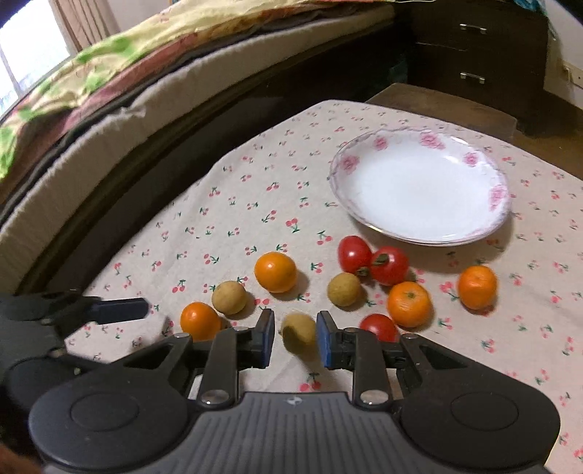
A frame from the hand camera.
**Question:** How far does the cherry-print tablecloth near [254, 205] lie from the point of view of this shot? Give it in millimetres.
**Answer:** ~301 mm

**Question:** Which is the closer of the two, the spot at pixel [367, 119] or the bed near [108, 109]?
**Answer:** The bed near [108, 109]

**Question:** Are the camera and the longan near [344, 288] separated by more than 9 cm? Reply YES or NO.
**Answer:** YES

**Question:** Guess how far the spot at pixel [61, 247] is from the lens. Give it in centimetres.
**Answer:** ~24.8 cm

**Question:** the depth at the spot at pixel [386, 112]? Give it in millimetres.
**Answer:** ~379 mm

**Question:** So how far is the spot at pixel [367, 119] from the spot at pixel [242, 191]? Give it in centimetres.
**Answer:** ~23.1 cm

